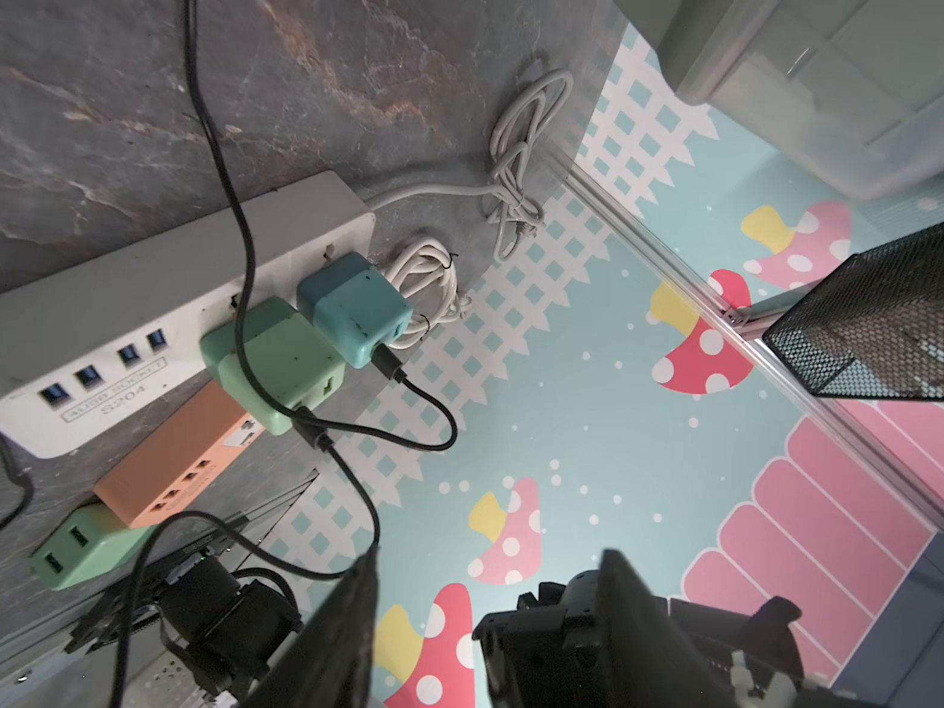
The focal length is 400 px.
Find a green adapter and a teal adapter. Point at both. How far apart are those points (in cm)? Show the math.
Green adapter: at (91, 545), depth ≈ 22.7 cm
Teal adapter: at (351, 303), depth ≈ 20.3 cm
Gap in the image plane ≈ 20.0 cm
Depth gap = 22.7 - 20.3 = 2.4 cm
Total distance = sqrt(gap in the image plane^2 + depth gap^2) = sqrt(20.0^2 + 2.4^2) = 20.1 cm
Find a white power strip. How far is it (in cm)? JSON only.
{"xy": [59, 355], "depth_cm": 12.5}
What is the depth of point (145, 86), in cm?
11.9
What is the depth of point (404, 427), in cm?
77.1
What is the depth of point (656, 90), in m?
0.54
